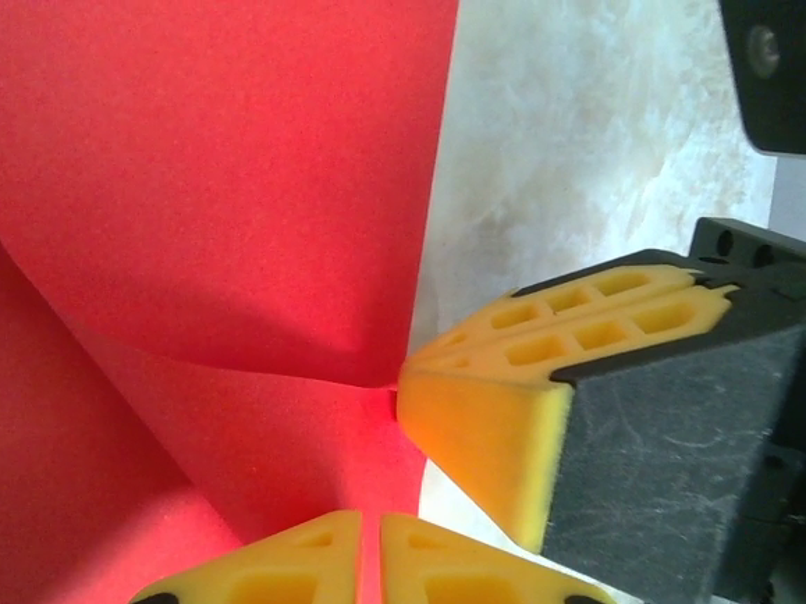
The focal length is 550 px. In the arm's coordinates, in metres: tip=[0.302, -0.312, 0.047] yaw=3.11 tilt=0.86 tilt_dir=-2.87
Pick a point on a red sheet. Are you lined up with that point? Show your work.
Red sheet: at (202, 174)
Where the gripper would land, going straight down: (279, 489)
Error right in the picture ≈ -0.008 m
Error up in the picture ≈ 0.061 m
Picture right, in the arm's axes = (cos(yaw), sin(yaw)) = (cos(3.11), sin(3.11)) = (-1.000, 0.032)
Picture up, in the arm's axes = (-sin(yaw), cos(yaw)) = (-0.032, -1.000)
Move = error right · picture right + error up · picture up = -0.008 · (-1.000, 0.032) + 0.061 · (-0.032, -1.000) = (0.006, -0.061) m
Goal = tip + move = (0.302, -0.312) + (0.006, -0.061) = (0.308, -0.373) m
Distance to move = √(0.006² + (-0.061)²) = 0.061 m
Lined up (within 0.02 m)? 0.061 ≥ 0.02, so no
